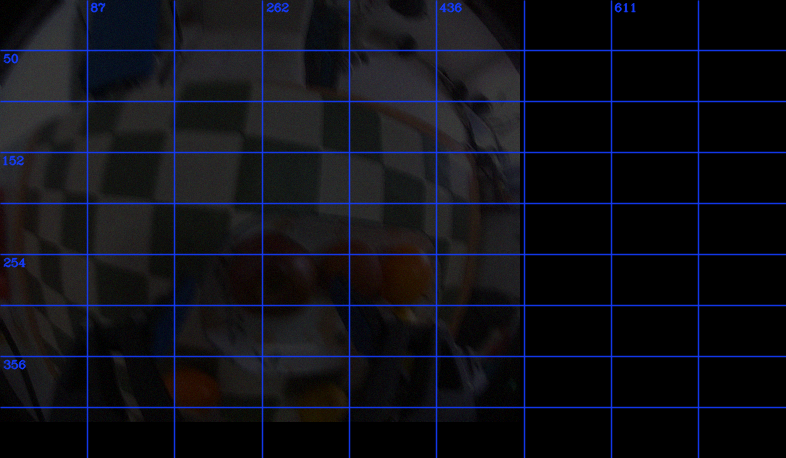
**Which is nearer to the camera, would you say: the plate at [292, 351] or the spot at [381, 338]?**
the spot at [381, 338]

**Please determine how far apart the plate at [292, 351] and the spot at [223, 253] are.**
4.8 inches

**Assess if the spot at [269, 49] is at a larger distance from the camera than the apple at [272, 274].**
yes

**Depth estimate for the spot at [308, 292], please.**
Somewhere near 4.7 inches.

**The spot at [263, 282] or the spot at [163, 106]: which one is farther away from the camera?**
Looks like the spot at [163, 106].

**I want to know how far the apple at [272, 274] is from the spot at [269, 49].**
Straight line: 28.3 inches.

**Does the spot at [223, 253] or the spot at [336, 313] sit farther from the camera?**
Probably the spot at [336, 313].

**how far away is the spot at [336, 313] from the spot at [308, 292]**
Around 3.4 inches.

